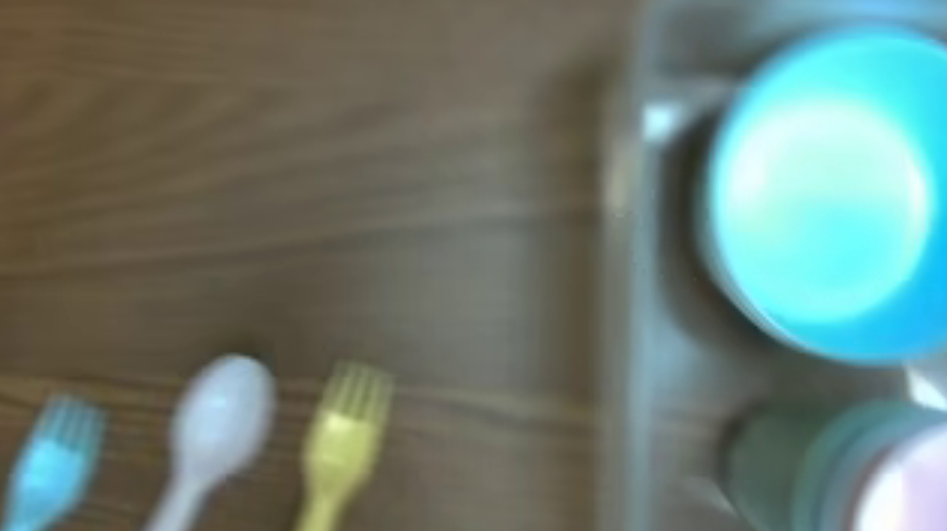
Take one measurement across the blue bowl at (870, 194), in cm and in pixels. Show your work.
Physical size ≈ 12.4 cm
Edges: (870, 31), (870, 363)
Size in the image = 363 - 31 = 332 px
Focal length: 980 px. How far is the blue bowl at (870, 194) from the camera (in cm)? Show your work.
Distance = focal length × physical size / size in the image = 980 × 12.4 / 332 = 36.6 cm
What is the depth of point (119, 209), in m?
0.41
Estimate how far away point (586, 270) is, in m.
0.42
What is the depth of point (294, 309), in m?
0.41
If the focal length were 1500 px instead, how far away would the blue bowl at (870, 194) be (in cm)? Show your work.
Distance = focal length × physical size / size in the image = 1500 × 12.4 / 332 = 56.0 cm
